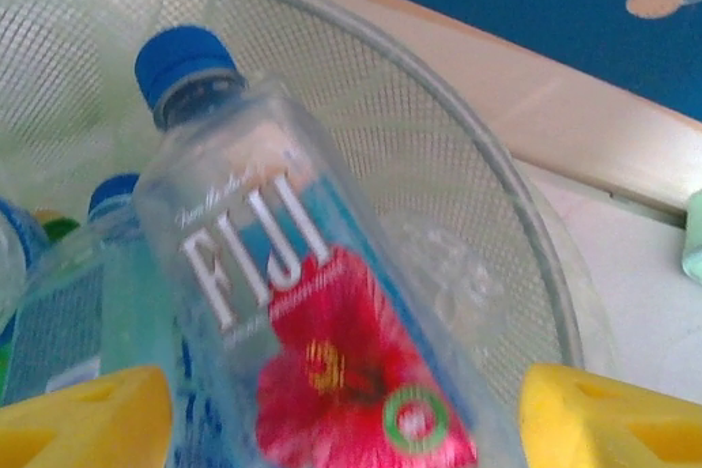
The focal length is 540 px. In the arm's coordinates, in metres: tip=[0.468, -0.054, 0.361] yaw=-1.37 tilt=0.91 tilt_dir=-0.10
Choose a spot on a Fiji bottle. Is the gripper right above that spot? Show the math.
Fiji bottle: pixel (294, 319)
Spot straight below the gripper: (309, 397)
Offset right in the image: about -0.004 m
Offset up in the image: about 0.016 m
Image right, in the arm's axes = (cos(yaw), sin(yaw)) = (cos(-1.37), sin(-1.37)) = (0.199, -0.980)
Image up, in the arm's axes = (-sin(yaw), cos(yaw)) = (0.980, 0.199)
Move = offset right * image right + offset up * image up = -0.004 * (0.199, -0.980) + 0.016 * (0.980, 0.199) = (0.015, 0.007) m
Target = tip + move = (0.468, -0.054) + (0.015, 0.007) = (0.483, -0.047) m
Length of the move = sqrt(0.015^2 + 0.007^2) = 0.017 m
Lined up (within 0.02 m)? 0.017 < 0.02, so yes
